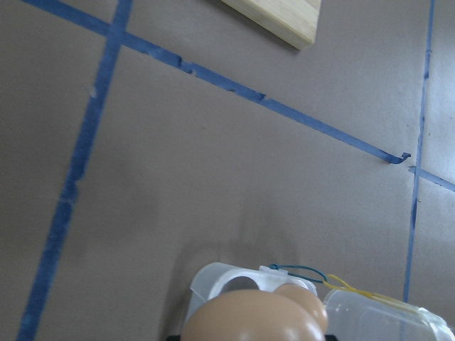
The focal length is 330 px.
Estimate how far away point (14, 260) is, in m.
0.186
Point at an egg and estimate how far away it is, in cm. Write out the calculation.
Position in the image: (239, 315)
Opposite edges: (192, 315), (310, 315)
Apparent size = 310 - 192 = 118 px
Physical size: about 5.6 cm
Distance = focal length * physical size / apparent size = 330 * 5.6 / 118 = 15.7 cm
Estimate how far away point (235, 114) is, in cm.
27.5
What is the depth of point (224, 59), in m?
0.271
